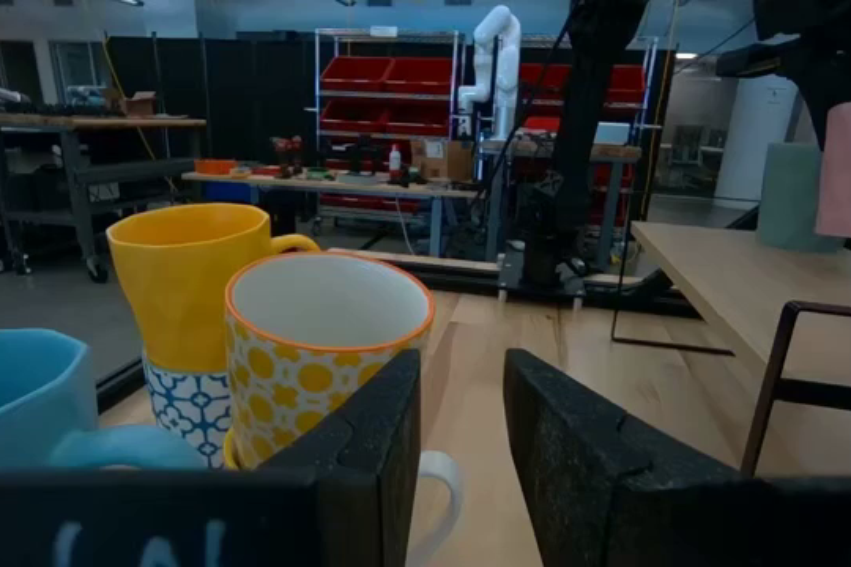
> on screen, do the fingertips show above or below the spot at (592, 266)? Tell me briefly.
In the picture, the fingertips are below the spot at (592, 266).
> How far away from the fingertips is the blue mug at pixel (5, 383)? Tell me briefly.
14.6 cm away.
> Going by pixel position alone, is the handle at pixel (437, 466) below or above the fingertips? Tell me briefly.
In the 2D image, the handle at pixel (437, 466) is below the fingertips.
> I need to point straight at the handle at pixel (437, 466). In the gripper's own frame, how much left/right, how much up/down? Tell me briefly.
You'd move 0.5 cm to the left and 10.5 cm down.
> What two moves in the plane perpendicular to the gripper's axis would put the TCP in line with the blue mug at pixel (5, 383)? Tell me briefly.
Shift 13.9 cm to the left and 2.5 cm down.
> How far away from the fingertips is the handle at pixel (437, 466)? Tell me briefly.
14.5 cm away.
